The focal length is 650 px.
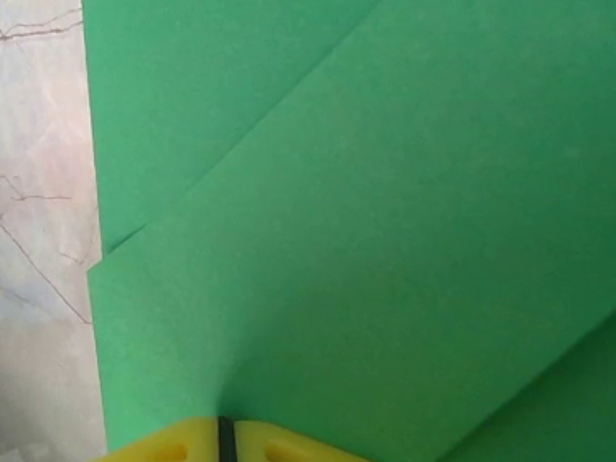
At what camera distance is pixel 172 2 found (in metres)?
0.07

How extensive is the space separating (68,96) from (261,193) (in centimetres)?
4.0

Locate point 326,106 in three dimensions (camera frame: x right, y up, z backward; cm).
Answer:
(0.2, 1.2, -6.4)

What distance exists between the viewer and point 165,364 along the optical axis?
3.82 inches

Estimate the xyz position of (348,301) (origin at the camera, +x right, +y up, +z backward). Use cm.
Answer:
(0.4, -0.8, -7.1)

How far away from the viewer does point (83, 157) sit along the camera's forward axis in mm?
96

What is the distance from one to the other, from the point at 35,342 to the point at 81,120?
0.193 feet

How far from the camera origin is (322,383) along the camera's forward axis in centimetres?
7.8

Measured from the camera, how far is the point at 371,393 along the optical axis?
73 mm

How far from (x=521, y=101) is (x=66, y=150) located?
7.2 centimetres

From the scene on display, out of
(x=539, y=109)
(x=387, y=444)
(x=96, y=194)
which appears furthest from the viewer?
(x=96, y=194)

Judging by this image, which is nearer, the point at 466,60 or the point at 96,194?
the point at 466,60

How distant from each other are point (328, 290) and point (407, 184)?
1.7 centimetres

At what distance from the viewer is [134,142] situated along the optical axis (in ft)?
0.28

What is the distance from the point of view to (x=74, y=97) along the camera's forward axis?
9.3 centimetres

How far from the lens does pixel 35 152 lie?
105 millimetres

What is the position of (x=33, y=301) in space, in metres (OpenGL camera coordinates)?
(-0.055, -0.014, -0.124)

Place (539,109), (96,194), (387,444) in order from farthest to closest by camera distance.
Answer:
1. (96,194)
2. (387,444)
3. (539,109)

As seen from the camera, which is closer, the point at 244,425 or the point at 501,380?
the point at 501,380

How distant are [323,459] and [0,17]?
0.273ft

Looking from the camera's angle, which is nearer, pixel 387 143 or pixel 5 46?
pixel 387 143

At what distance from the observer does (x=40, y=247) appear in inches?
4.52
